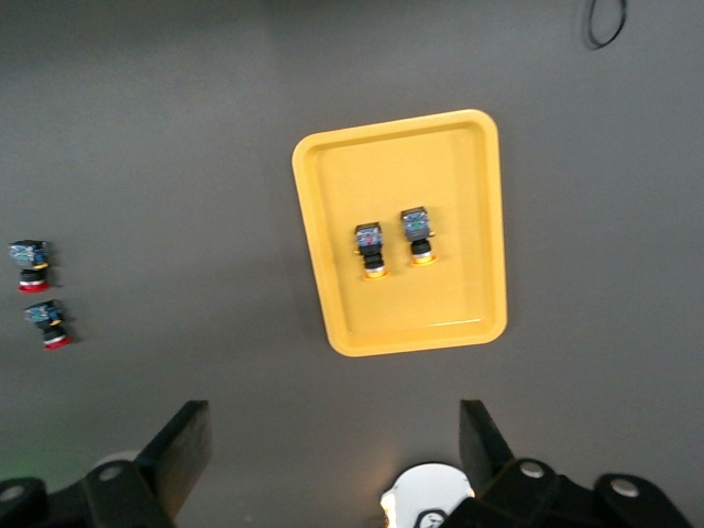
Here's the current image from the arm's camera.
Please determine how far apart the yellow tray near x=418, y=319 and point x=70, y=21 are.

626 millimetres

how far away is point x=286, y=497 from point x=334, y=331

393 millimetres

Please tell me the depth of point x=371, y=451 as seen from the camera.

756 millimetres

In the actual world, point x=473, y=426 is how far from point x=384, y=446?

675 millimetres

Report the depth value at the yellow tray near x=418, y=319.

659 millimetres

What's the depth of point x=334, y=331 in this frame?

652 millimetres

